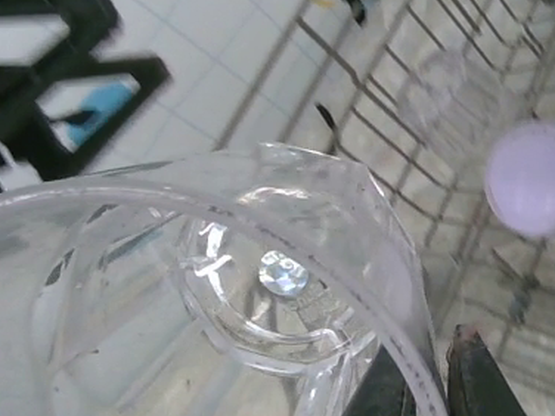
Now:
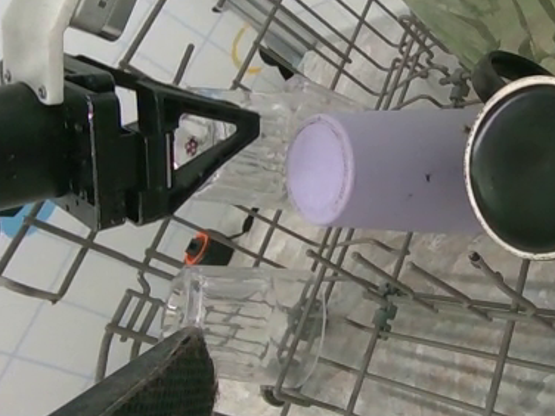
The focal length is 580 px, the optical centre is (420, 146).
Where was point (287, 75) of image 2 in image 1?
[357, 15]
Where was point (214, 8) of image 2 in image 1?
out of view
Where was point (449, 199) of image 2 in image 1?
out of view
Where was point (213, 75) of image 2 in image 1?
[288, 4]
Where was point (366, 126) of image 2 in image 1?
out of view
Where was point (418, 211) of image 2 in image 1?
out of view
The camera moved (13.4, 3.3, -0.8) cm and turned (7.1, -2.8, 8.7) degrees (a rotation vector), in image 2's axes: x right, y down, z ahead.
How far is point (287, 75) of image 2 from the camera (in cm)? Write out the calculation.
Same point in image 1: (357, 15)
Lens distortion: small
With the camera's turn undone = (357, 15) rotated by (-7.1, 2.8, -8.7) degrees = (373, 98)
Shift in x = 373 - 287 = 86 px
Pixels from centre = 373 - 420 = -47 px
Depth = (focal length · move right - pixels from centre · move ahead) / shift = (580 · 13.4 - (-47) · (-0.8)) / 86 = (7772 - 37.6) / 86 = 7734.4 / 86 = 89.9 cm
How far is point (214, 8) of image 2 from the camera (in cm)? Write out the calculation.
Same point in image 1: out of view, so can't triangulate
Depth by eye ≈ 82.4 cm
